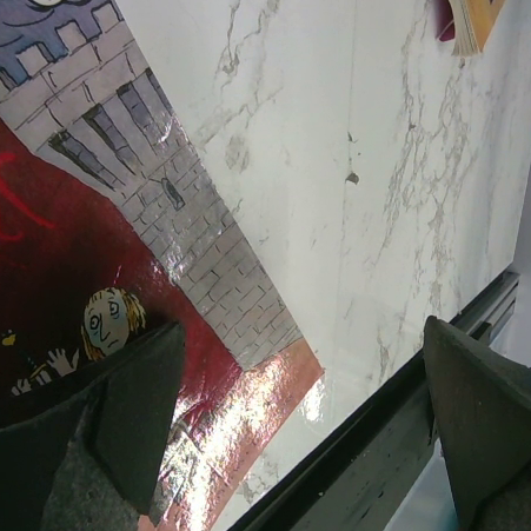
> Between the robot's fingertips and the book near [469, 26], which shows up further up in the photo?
the book near [469, 26]
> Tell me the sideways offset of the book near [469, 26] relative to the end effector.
right by 0.098 meters
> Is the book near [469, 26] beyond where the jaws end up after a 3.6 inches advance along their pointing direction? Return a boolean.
true
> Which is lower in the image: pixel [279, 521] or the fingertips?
pixel [279, 521]
